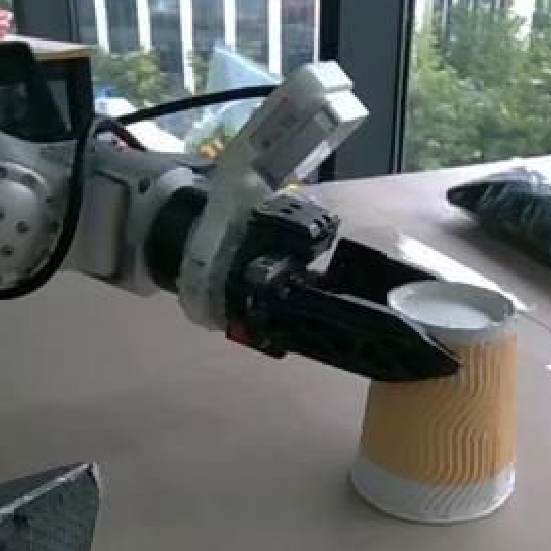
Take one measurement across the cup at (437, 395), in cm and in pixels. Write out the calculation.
Actual size ≈ 9.8 cm
Edge pixels: (430, 522), (444, 281)
Size in the image = √((444 - 430)² + (522 - 281)²) = 241 px
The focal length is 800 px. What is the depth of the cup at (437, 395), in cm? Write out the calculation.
Distance from the camera = focal length × actual size / size in the image = 800 × 9.8 / 241 = 32.5 cm
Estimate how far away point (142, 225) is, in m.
0.331
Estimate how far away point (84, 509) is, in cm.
9.6
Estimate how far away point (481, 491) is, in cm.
32.3
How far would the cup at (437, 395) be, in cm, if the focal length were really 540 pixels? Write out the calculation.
Distance from the camera = focal length × actual size / size in the image = 540 × 9.8 / 241 = 22.0 cm
